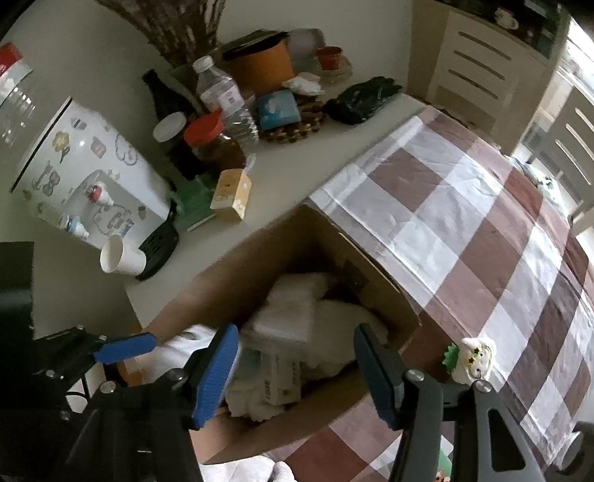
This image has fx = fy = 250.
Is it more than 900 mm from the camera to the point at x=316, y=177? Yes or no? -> No.
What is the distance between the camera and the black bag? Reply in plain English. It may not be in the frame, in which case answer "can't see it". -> The depth of the black bag is 448 mm.
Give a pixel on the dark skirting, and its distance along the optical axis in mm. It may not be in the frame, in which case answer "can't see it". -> can't see it
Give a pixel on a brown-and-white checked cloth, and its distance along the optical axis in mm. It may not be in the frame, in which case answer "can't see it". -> x=478, y=241, 318 mm
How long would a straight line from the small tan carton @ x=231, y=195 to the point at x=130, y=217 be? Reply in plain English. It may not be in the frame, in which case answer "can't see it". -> Measured point to point, the small tan carton @ x=231, y=195 and the point at x=130, y=217 are 198 mm apart.
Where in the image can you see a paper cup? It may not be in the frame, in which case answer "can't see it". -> x=120, y=259
